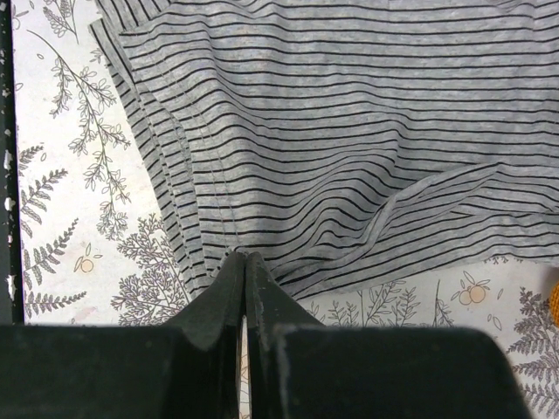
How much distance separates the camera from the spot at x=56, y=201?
20.8 centimeters
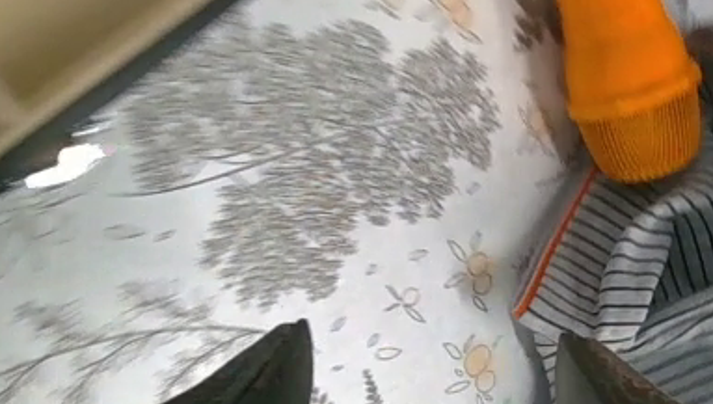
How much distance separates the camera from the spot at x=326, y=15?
25.6 centimeters
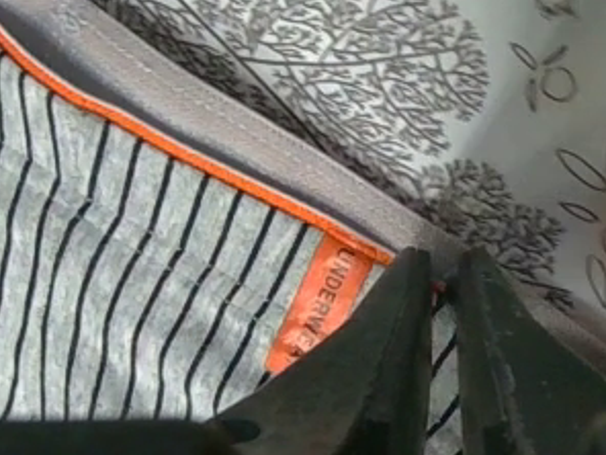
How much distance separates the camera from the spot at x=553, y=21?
13.5 centimeters
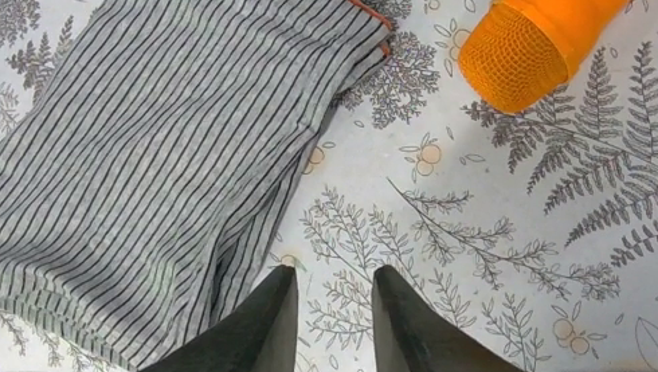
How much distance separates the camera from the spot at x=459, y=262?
28.6 centimeters
